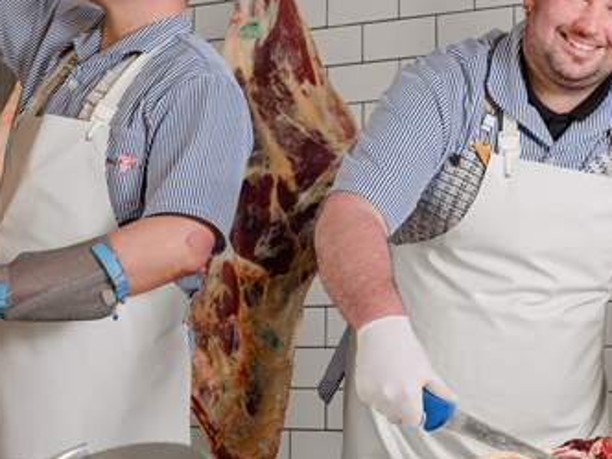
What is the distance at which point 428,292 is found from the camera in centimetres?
238

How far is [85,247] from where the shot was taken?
203 cm

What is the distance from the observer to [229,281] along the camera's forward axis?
2965mm

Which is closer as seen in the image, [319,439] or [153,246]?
[153,246]

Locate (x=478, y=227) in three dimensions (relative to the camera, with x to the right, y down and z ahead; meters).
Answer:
(0.36, 0.00, 2.32)

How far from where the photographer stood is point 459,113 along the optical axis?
7.68 feet

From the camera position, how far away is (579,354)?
241cm

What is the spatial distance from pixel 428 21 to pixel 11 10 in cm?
138

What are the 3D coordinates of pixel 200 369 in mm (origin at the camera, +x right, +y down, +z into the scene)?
(-274, 364, 2958)

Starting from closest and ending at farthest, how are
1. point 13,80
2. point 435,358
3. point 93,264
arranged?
point 93,264, point 435,358, point 13,80

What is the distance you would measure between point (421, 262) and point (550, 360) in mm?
340

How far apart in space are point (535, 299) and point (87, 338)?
0.92m

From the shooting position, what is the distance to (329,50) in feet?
12.2

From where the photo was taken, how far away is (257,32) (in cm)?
304

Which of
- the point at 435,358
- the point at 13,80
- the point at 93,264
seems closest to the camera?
the point at 93,264

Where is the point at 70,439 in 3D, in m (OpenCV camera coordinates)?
(-0.46, 0.41, 2.23)

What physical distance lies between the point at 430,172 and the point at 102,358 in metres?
0.75

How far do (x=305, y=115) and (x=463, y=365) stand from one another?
0.93m

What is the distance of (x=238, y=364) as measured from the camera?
297cm

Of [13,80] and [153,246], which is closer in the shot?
[153,246]

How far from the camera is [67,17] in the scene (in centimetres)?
258

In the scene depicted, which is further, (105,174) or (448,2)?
(448,2)

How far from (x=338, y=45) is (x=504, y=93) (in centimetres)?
142
